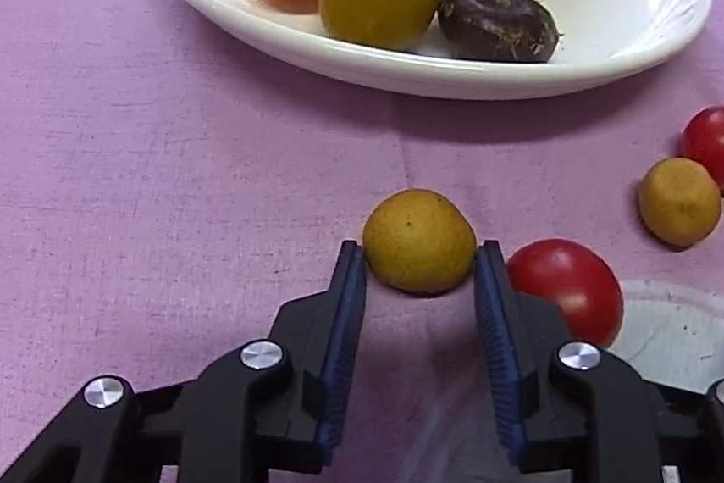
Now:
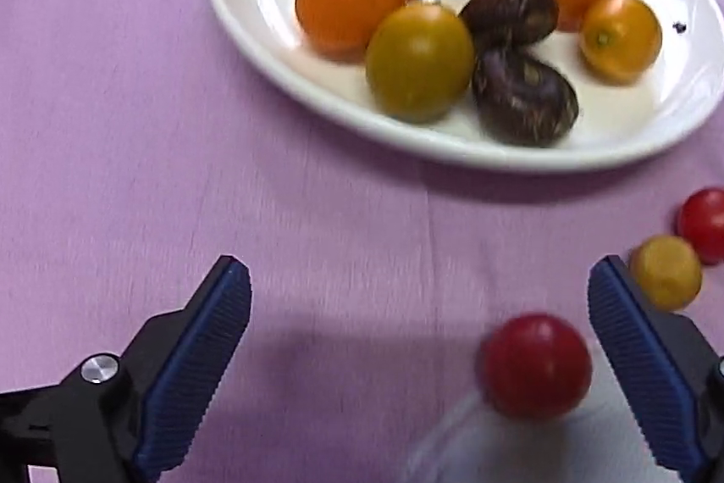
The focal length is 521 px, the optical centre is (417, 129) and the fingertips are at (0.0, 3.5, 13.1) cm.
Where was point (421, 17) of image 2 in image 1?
out of view
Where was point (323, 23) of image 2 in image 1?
out of view
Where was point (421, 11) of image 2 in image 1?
out of view
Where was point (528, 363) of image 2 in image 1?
[548, 295]
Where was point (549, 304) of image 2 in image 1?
[557, 235]
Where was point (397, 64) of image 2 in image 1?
out of view
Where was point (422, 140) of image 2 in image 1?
[389, 62]
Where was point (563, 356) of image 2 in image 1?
[588, 284]
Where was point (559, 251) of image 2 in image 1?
[557, 182]
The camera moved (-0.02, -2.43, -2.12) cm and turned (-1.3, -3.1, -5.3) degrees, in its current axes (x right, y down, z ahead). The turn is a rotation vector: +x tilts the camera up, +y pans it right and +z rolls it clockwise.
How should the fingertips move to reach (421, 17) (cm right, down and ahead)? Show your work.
Same point in image 1: out of view, so can't triangulate
Depth ≈ 17.3 cm
Right of the camera = (x - centre x) · depth / focal length = (421 - 417) · 17.3 / 521 = 0.1 cm
Down from the camera = (y - centre y) · depth / focal length = (17 - 129) · 17.3 / 521 = -3.7 cm
From the fingertips = (right, down, depth) - fingertips = (0.1, -3.7, 17.3) - (0.0, 3.5, 13.1) = (0.1, -7.2, 4.2) cm
If I closed now, would that point be between the fingertips? no
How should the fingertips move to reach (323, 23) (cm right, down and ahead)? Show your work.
Same point in image 1: out of view, so can't triangulate
Depth ≈ 18.5 cm
Right of the camera = (x - centre x) · depth / focal length = (323 - 417) · 18.5 / 521 = -3.3 cm
Down from the camera = (y - centre y) · depth / focal length = (23 - 129) · 18.5 / 521 = -3.8 cm
From the fingertips = (right, down, depth) - fingertips = (-3.3, -3.8, 18.5) - (0.0, 3.5, 13.1) = (-3.3, -7.3, 5.4) cm
If I closed now, would that point be between the fingertips? no
